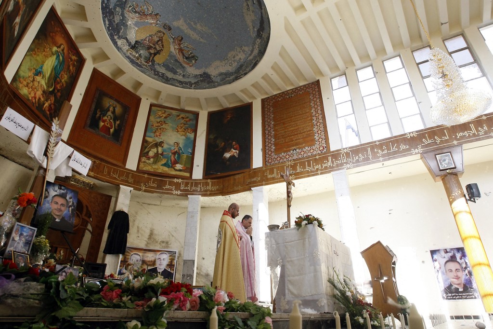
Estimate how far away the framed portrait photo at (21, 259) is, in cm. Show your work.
Opposite edges: (12, 259), (29, 259)
Physical size ~ 19.9 cm
Size in the image = 29 - 12 = 17 px
Focal length ~ 300 px
Distance from the camera = focal length * physical size / size in the image = 300 * 19.9 / 17 = 351.2 cm
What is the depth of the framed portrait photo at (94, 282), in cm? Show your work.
Opposite edges: (83, 281), (103, 282)
Physical size ~ 15.5 cm
Size in the image = sqrt((103 - 83)**2 + (282 - 281)**2) = 20 px
Distance from the camera = focal length * physical size / size in the image = 300 * 15.5 / 20 = 232.5 cm
